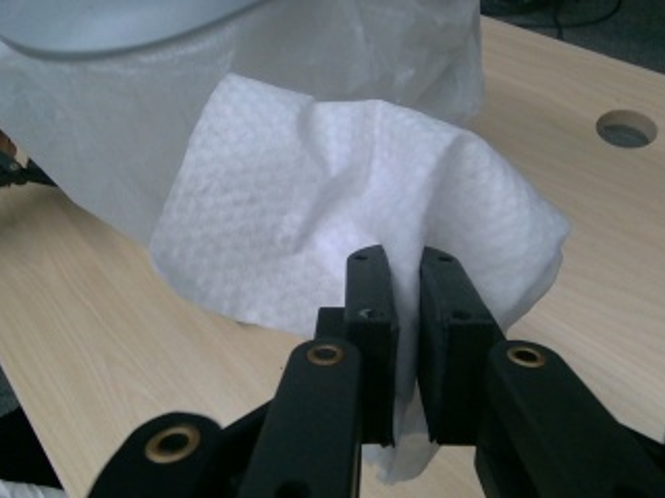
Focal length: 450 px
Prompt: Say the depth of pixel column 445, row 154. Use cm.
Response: It's about 11.5 cm away.

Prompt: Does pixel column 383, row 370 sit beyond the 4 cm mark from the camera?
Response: yes

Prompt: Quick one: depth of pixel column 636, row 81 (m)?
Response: About 0.411 m from the camera.

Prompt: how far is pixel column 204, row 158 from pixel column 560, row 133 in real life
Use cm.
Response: Somewhere around 37.5 cm.

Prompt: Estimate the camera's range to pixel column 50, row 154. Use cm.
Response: 21.3 cm, roughly.

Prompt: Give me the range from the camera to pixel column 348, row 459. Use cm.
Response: 4.9 cm from the camera.

